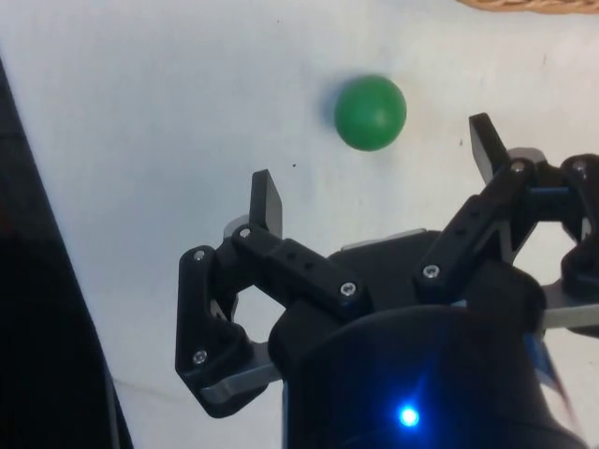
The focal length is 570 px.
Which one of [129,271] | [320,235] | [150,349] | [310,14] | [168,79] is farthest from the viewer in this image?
[150,349]

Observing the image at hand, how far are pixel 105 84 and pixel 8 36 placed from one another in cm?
5.9

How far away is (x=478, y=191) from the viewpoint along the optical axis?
399 millimetres

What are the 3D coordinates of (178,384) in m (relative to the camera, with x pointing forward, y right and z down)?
(0.567, -0.122, 0.149)

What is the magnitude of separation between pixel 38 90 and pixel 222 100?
0.116 m

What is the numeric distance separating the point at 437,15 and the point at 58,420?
3.829 ft

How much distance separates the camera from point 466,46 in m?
0.334

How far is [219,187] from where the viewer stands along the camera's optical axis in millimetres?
406

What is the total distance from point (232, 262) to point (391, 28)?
0.209 m

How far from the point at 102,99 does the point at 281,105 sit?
0.114 metres

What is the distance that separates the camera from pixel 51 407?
48.34 inches

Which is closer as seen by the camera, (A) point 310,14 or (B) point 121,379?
(A) point 310,14

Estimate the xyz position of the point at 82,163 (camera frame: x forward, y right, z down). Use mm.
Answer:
(397, -152, -50)

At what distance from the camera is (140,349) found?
0.532 metres

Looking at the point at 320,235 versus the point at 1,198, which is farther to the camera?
the point at 1,198

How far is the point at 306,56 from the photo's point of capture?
1.120 ft

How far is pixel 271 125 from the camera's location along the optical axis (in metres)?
0.372

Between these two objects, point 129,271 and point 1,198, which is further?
point 1,198

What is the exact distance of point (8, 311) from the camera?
1394mm

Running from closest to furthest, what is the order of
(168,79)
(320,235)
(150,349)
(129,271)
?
(168,79)
(320,235)
(129,271)
(150,349)

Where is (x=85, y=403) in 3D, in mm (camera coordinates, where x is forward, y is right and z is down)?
(1236, -465, 364)

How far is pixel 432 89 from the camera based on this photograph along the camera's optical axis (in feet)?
1.155

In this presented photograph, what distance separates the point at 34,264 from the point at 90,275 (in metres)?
1.113
